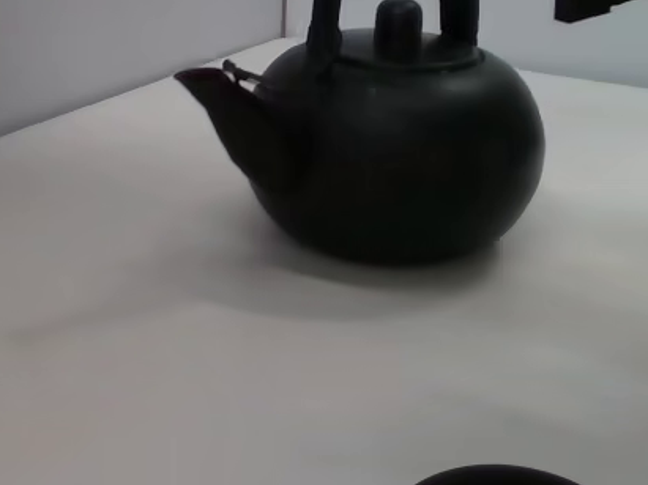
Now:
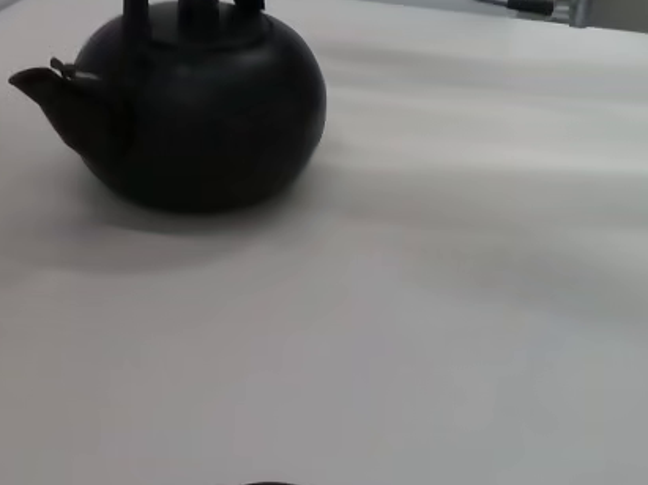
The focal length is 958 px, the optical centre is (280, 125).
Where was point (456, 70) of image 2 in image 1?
out of view
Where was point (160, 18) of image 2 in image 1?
[353, 38]
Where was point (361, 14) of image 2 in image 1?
[586, 86]
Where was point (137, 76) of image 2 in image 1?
[320, 93]
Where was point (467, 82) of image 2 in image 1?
out of view
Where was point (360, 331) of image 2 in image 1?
[579, 417]
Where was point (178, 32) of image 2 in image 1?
[373, 52]
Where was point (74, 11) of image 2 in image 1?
hidden
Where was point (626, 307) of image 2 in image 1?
out of view
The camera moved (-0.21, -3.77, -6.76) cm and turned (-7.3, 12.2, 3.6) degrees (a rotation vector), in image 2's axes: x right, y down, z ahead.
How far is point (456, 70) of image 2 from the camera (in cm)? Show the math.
In image 1: out of view, so can't triangulate
Depth ≈ 69.0 cm
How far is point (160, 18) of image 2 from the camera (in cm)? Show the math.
In image 1: (353, 38)
Lens distortion: small
Corrected for the turn = (353, 38) rotated by (7.3, -12.2, -3.6) degrees = (138, -87)
Disparity in y = -87 - 18 = -105 px
Pixels from centre = -87 - 125 = -212 px
Depth = (focal length * move down - pixels from centre * move ahead) / disparity = (958 * (-3.77) - (-212) * (-6.76)) / (-105) = (-3611.66 - 1433.12) / (-105) = -5044.78 / (-105) = 48.0 cm
